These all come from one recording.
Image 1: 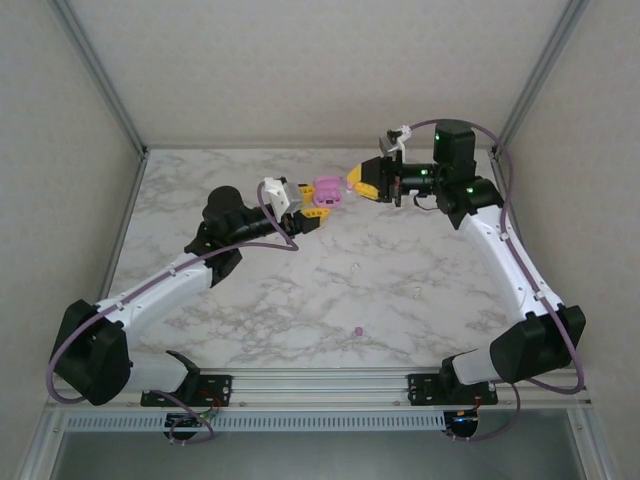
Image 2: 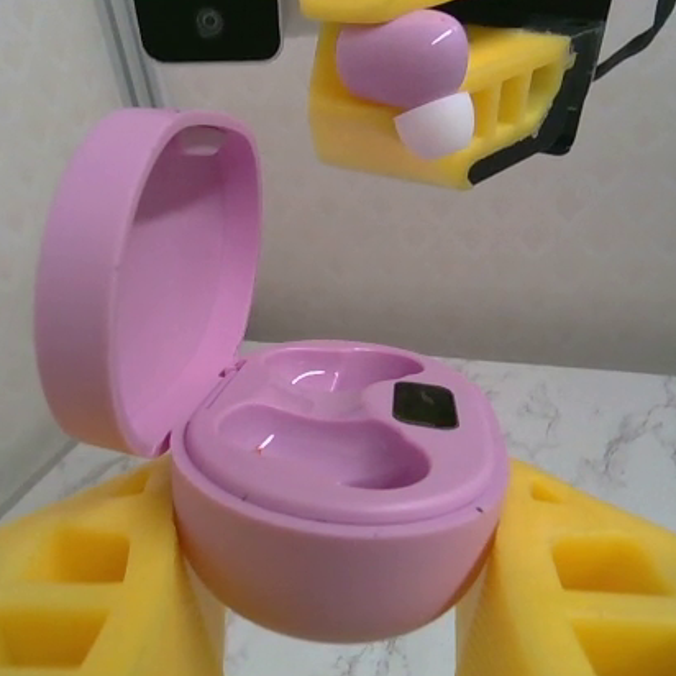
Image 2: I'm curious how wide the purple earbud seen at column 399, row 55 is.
1.6 cm
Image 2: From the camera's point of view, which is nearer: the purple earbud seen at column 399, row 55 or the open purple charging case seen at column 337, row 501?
the open purple charging case
